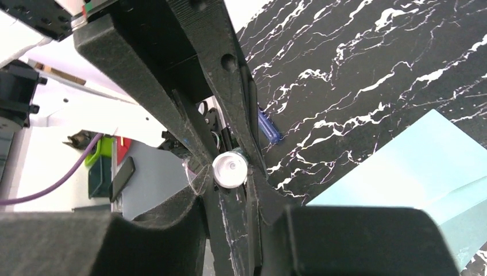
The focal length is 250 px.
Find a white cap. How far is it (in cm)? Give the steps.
Position in the image: (230, 165)
Endpoints: (230, 151), (230, 188)
Size in the image = 188 - 151 = 37 px
True size: about 2.1 cm
Distance from the camera = focal length * true size / size in the image = 250 * 2.1 / 37 = 14.2 cm
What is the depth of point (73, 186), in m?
2.290
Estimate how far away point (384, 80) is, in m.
0.366
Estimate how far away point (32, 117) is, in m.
0.350
